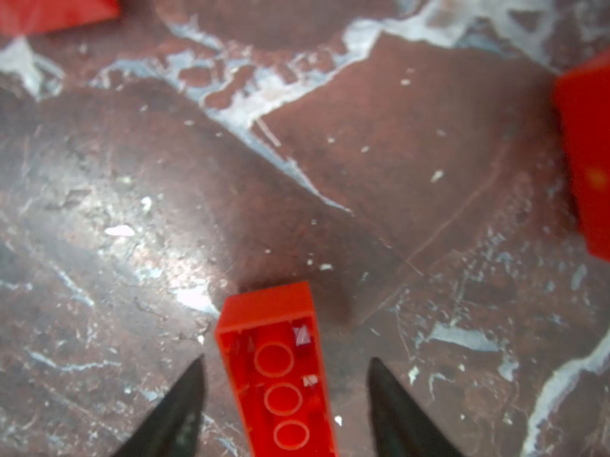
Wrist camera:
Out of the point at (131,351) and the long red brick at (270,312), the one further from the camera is the point at (131,351).
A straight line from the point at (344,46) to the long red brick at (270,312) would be 0.083 m long.
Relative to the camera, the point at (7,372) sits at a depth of 0.101 m.
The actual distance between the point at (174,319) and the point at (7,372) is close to 0.077 m.
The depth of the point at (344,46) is 0.082 m.
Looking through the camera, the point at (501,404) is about 0.133 m away.
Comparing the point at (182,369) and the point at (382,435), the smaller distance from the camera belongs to the point at (382,435).
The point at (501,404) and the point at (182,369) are 0.151 m apart.
